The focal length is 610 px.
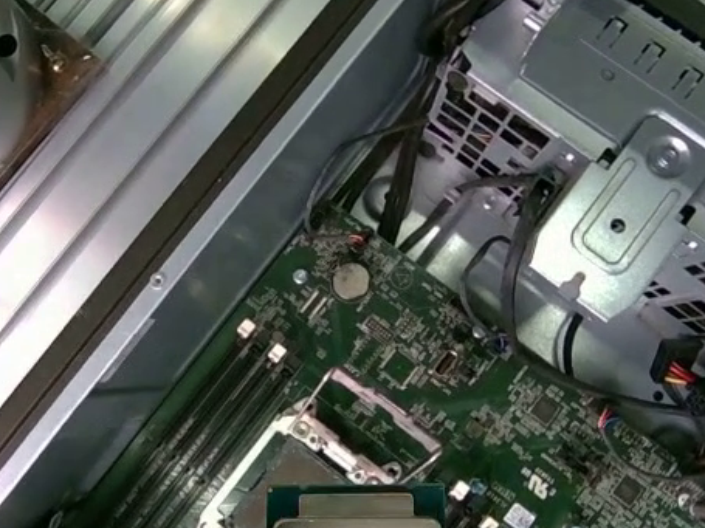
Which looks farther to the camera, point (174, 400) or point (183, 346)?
point (174, 400)

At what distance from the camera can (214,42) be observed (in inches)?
15.10

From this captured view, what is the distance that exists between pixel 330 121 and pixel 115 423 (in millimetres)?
169

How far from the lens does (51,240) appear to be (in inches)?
14.19

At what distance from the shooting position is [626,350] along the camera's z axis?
13.63 inches

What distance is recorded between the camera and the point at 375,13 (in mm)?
201

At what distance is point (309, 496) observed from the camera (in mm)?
143

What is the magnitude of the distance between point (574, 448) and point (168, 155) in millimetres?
285

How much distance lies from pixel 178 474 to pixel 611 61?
28.3 cm

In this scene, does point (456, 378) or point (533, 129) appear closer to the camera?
point (533, 129)

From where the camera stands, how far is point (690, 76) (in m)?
0.271

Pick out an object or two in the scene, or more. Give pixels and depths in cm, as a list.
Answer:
- cpu cover (381, 406): 32.4 cm

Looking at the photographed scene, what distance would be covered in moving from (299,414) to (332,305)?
0.063m

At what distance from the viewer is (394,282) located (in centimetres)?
33.6

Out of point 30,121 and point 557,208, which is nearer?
point 557,208

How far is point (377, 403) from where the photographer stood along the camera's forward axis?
32.4cm

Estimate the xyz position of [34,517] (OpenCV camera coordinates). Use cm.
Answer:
(-15.1, 12.0, 27.3)

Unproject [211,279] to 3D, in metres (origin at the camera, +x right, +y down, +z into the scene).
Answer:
(-0.059, 0.007, 0.255)
